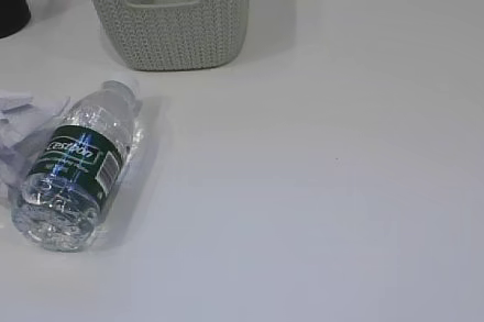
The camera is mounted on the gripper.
Question: Jaw opening for the bottle near (59, 200)?
Answer: roughly 56 millimetres

